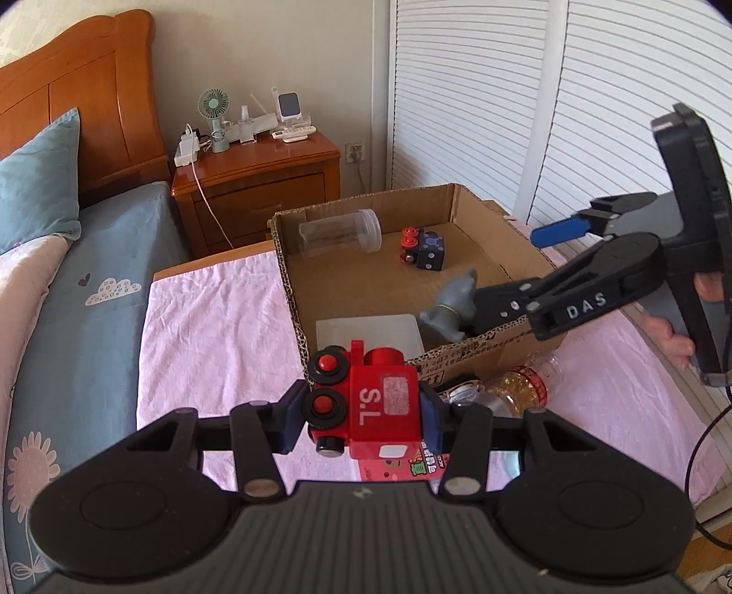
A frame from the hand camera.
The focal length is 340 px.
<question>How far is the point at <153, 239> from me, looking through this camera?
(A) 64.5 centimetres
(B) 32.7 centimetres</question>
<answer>A</answer>
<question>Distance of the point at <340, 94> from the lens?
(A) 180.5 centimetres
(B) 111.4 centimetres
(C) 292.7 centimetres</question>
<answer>B</answer>
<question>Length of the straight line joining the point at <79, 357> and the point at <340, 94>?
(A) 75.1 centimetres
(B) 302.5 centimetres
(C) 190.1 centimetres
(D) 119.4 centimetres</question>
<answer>D</answer>
